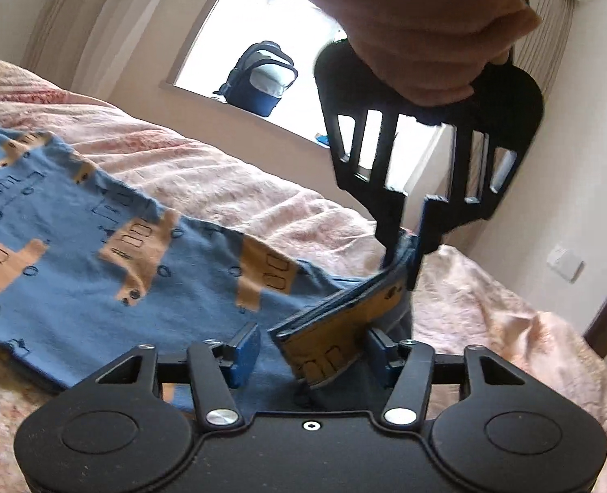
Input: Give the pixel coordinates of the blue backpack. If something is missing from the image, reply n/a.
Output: column 263, row 77
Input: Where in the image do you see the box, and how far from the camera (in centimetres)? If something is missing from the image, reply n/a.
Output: n/a
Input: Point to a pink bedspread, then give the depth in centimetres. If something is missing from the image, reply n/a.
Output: column 210, row 180, 32.4 cm
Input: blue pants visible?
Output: yes
